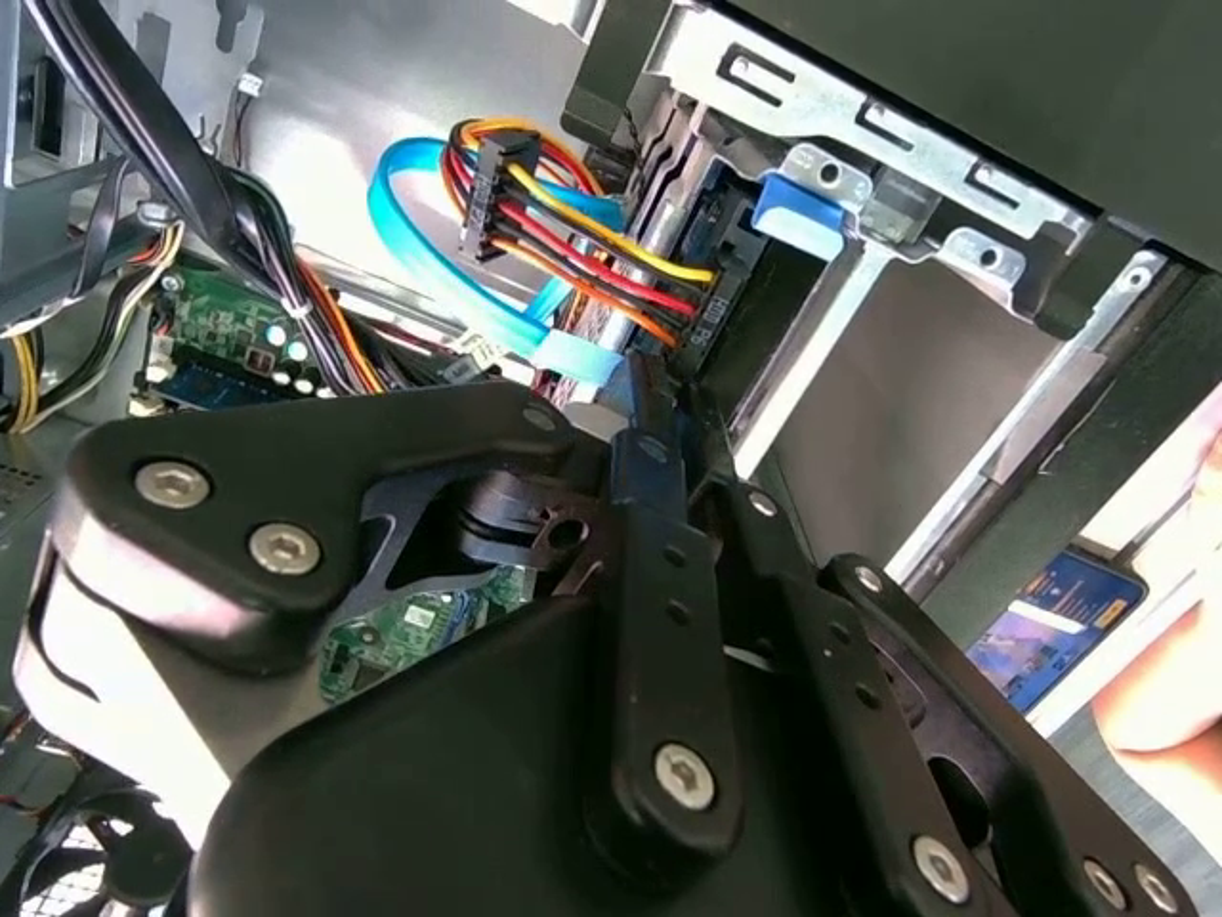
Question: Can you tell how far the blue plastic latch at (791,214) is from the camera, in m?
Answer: Roughly 0.134 metres from the viewpoint.

